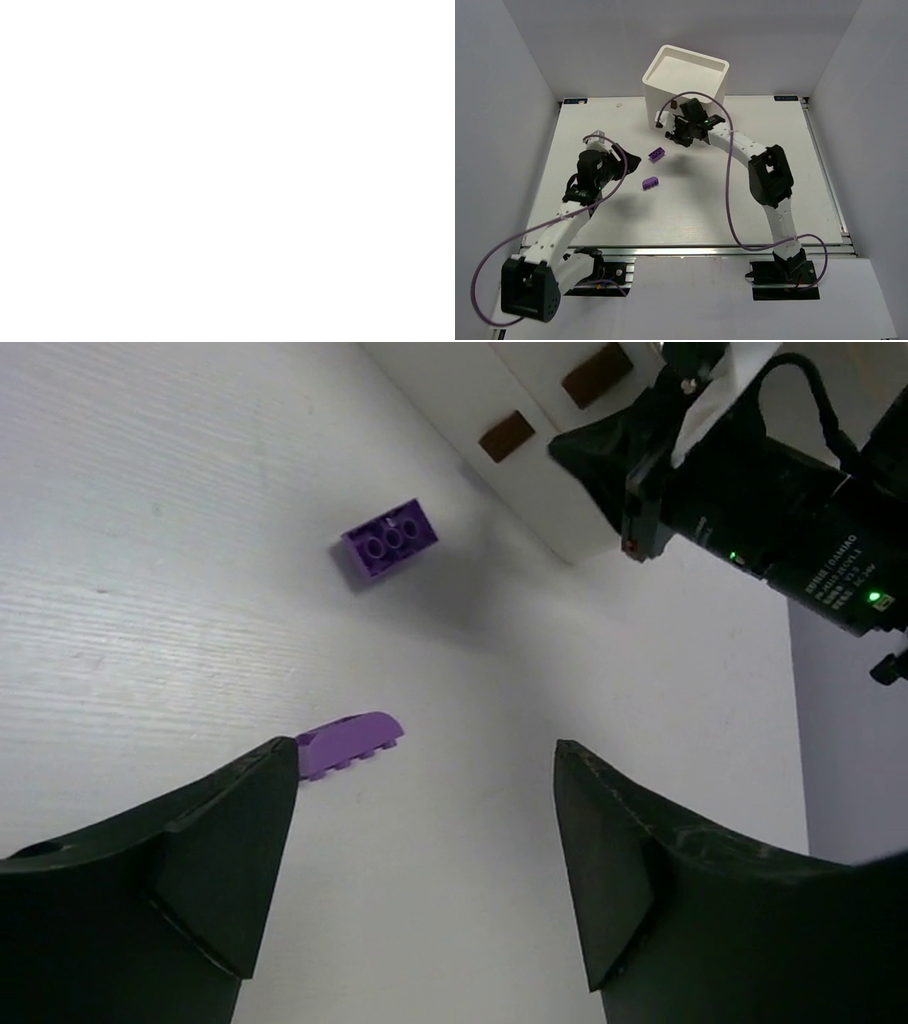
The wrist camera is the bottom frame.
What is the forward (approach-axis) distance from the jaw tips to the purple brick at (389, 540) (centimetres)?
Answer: 21.5 cm
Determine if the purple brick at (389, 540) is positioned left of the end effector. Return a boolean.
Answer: true
